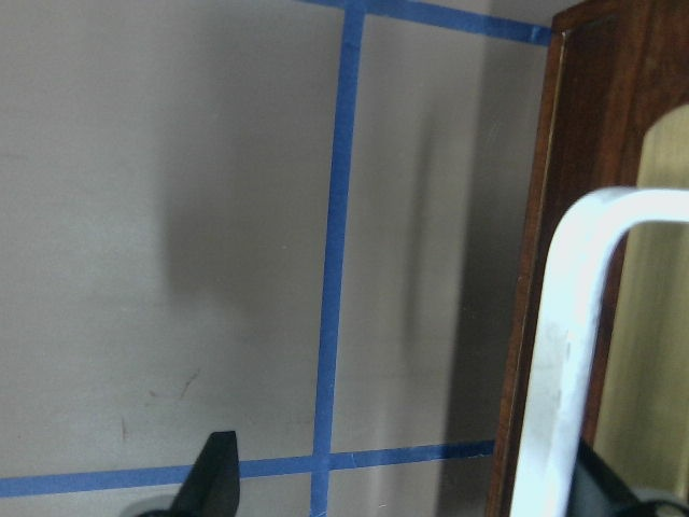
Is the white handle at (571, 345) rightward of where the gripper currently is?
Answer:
Yes
